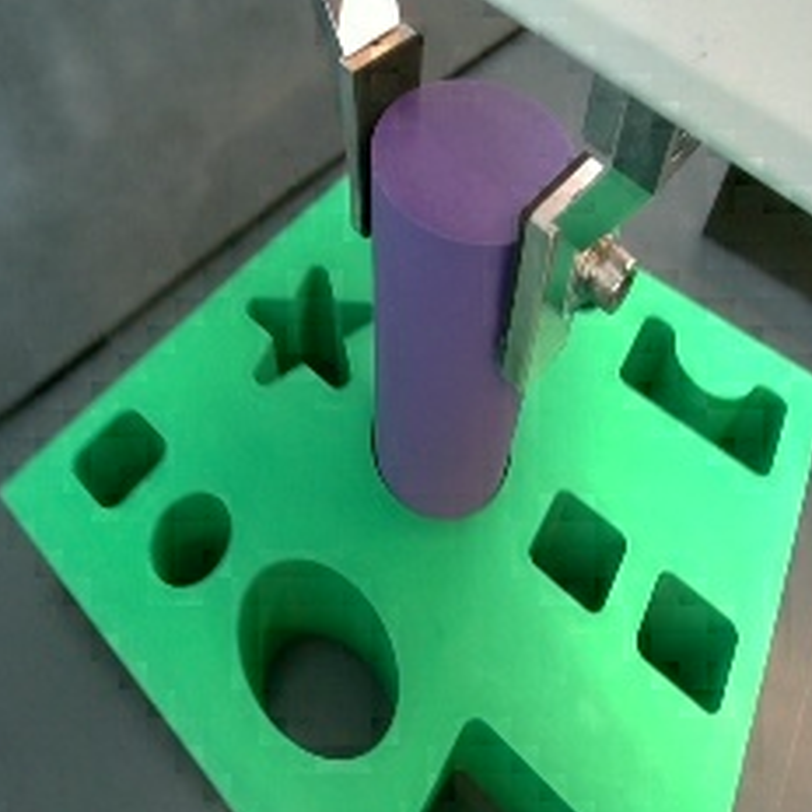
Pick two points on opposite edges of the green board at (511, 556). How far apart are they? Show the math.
True span ≈ 25.8 cm
Edge pixels: (46, 448), (776, 618)
Span in pixels = √((776 − 46)² + (618 − 448)²) = 750 px
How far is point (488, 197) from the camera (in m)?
0.121
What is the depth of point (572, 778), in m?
0.153
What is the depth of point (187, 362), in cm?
22.1
